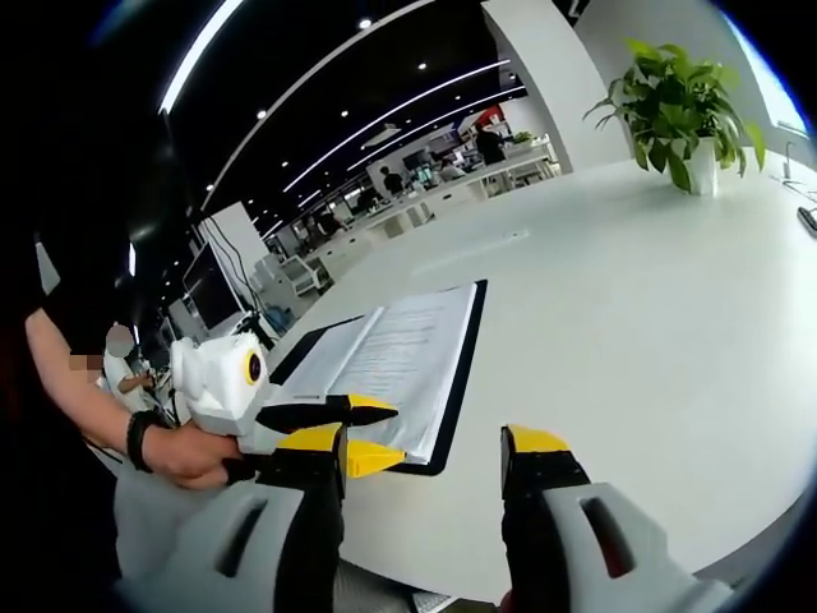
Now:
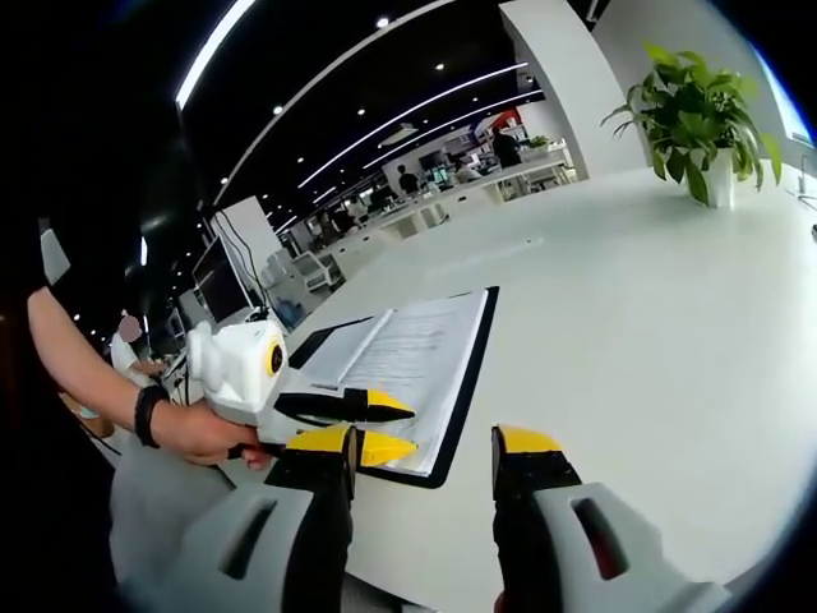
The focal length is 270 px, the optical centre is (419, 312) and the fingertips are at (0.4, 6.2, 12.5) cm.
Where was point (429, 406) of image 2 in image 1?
[423, 397]
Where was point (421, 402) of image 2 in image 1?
[414, 394]
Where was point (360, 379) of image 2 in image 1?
[353, 377]
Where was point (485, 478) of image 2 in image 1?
[494, 473]
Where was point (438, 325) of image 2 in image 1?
[429, 319]
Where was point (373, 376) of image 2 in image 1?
[367, 371]
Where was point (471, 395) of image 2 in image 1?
[465, 383]
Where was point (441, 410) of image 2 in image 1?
[436, 399]
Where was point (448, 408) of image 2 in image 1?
[443, 396]
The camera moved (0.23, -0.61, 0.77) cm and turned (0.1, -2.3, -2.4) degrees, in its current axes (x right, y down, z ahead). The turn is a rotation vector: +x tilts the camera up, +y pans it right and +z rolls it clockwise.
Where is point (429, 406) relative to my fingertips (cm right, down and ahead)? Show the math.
In image 1: (423, 397)
Lens distortion: small
With the camera's turn undone = (423, 397) rotated by (-0.1, 2.3, 2.4) degrees = (430, 398)
Shift in y = 398 − 406 = -8 px, too small to triangulate
Depth ≈ 25.2 cm
Right of the camera ≈ 1.0 cm
Down from the camera ≈ 9.2 cm
From the fingertips = (right, down, depth) − fingertips = (1.0, 9.2, 25.2) − (0.4, 6.2, 12.5) = (0.6, 3.0, 12.7) cm
Would closing now pinch that exact spot? no
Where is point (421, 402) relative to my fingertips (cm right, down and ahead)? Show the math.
In image 1: (414, 394)
Lens distortion: small
With the camera's turn undone = (414, 394) rotated by (-0.1, 2.3, 2.4) degrees = (421, 394)
Shift in y = 394 − 402 = -8 px, too small to triangulate
Depth ≈ 26.2 cm
Right of the camera ≈ 0.3 cm
Down from the camera ≈ 9.1 cm
From the fingertips = (right, down, depth) − fingertips = (0.3, 9.1, 26.2) − (0.4, 6.2, 12.5) = (-0.1, 2.9, 13.7) cm
Would closing now pinch that exact spot? no
